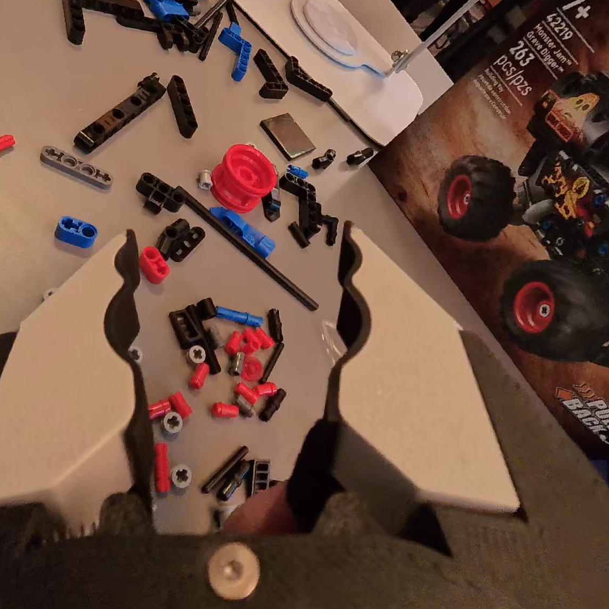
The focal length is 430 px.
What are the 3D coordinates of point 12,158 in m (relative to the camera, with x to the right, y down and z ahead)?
(-0.121, -0.060, 0.157)

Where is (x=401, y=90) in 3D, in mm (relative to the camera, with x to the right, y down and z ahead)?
(90, -212, 429)

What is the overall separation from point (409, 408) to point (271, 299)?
14.4 cm

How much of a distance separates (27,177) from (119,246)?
0.289 ft

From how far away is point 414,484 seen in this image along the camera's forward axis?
0.068 m

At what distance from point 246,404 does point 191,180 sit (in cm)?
11.8

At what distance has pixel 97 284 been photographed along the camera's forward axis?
0.315ft

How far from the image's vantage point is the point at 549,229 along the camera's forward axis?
0.285m

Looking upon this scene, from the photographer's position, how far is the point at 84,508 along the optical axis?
0.210 feet

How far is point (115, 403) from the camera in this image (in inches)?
2.80

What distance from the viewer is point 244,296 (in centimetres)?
20.8

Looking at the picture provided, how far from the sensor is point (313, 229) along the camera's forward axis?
0.819 ft

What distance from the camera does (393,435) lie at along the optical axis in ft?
0.243

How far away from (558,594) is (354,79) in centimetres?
39.7

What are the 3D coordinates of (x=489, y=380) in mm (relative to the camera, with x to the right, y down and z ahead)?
(32, 13, 87)

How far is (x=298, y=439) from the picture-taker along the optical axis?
0.641 ft
